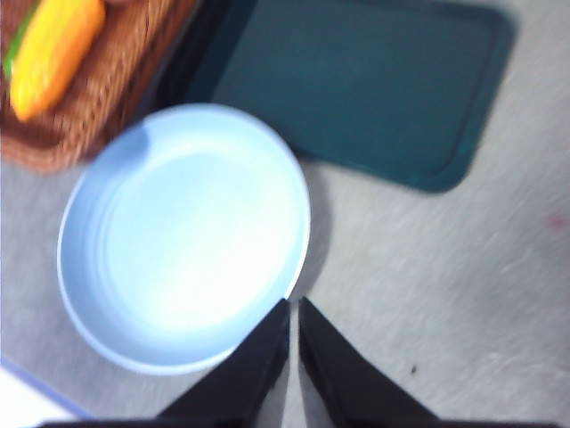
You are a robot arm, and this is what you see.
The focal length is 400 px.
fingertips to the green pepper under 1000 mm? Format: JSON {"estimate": true}
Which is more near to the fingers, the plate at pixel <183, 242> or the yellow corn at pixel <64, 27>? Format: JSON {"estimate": "plate"}
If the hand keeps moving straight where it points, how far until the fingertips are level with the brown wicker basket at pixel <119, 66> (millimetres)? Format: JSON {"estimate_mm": 216}
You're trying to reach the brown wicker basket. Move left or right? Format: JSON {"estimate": "left"}
